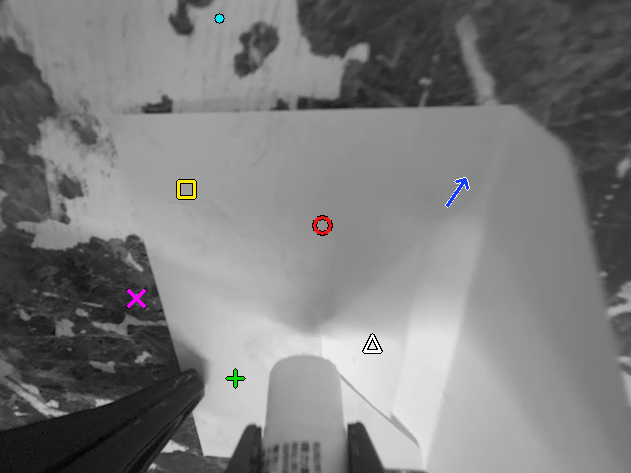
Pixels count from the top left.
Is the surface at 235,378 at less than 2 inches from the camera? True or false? False.
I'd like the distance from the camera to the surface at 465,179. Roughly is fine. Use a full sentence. Along the camera's viewing axis, the surface at 465,179 is 4 inches out.
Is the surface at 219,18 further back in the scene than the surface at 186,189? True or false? False.
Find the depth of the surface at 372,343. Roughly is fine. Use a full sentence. The distance from the camera to the surface at 372,343 is 5 inches.
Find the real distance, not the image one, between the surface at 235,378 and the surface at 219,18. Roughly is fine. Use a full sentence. The straight-line distance between the surface at 235,378 and the surface at 219,18 is 5 inches.
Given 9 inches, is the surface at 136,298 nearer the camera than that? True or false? True.
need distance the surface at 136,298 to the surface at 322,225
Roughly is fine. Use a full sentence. distance from the surface at 136,298 to the surface at 322,225 is roughly 3 inches
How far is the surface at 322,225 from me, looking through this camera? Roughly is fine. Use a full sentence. From the viewpoint of this photo, the surface at 322,225 is 4 inches away.
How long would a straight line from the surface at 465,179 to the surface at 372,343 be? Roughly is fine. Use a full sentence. From the surface at 465,179 to the surface at 372,343 it is 3 inches.
